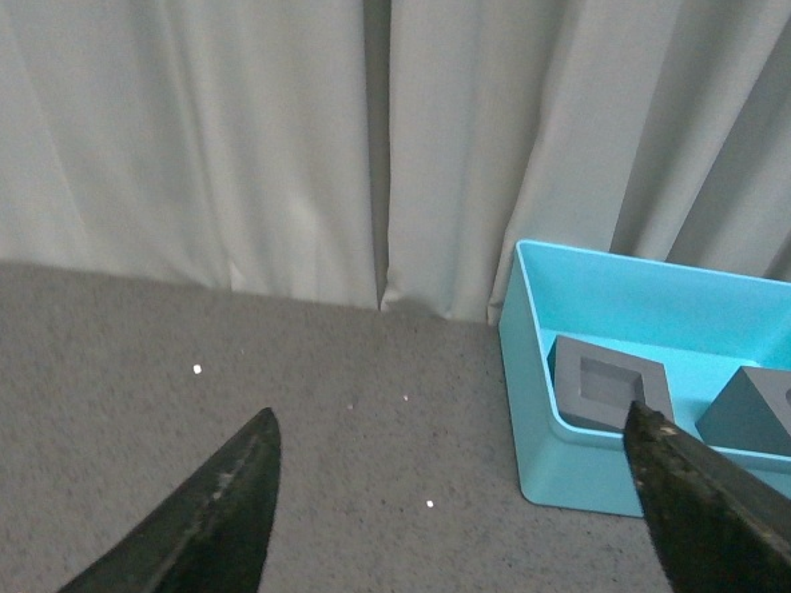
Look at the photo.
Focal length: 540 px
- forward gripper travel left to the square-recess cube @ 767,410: 252 mm
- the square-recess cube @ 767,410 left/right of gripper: Right
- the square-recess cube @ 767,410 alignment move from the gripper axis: 288 mm right and 203 mm down
